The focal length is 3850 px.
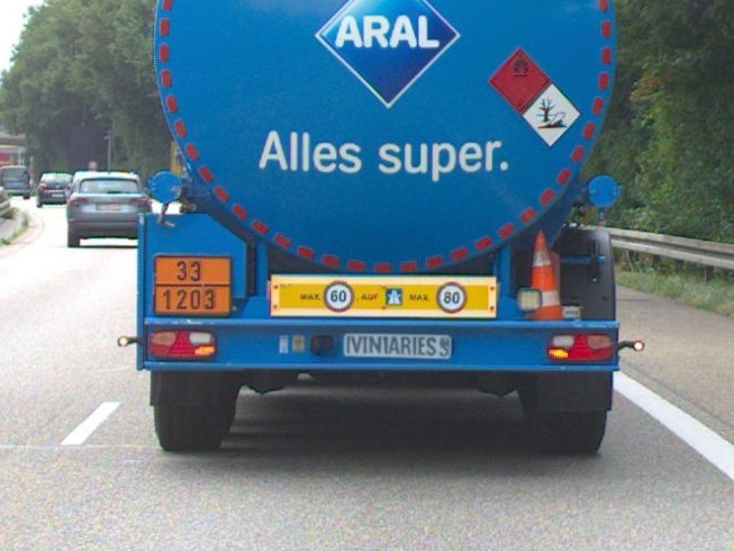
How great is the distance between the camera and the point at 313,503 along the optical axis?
59.5ft

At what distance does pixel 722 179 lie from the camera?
7151 cm

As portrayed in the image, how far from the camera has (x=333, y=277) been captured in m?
19.9

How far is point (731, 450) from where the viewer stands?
22.0 metres

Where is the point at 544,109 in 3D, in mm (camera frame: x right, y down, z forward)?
(872, -810, 18928)

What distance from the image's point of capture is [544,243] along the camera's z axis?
19.1m

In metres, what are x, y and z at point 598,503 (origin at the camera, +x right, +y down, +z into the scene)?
(1.10, 1.07, 18.22)

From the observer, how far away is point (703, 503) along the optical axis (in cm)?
1822

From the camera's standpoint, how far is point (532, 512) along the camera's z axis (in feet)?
58.7

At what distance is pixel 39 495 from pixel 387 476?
1.92 metres

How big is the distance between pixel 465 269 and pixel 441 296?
0.40m

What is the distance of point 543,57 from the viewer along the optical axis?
18902mm

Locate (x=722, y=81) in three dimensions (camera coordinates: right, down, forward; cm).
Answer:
(659, -358, 7139)

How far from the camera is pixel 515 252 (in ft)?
62.7
